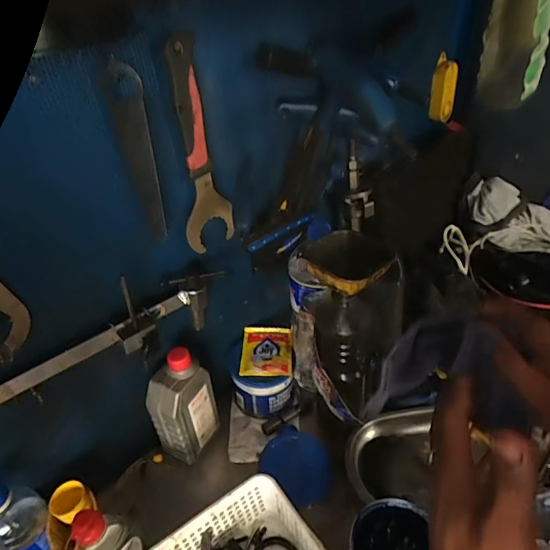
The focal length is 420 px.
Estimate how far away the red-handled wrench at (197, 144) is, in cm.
49.2
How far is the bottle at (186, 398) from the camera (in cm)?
60.0
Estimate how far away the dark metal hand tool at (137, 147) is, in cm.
44.9
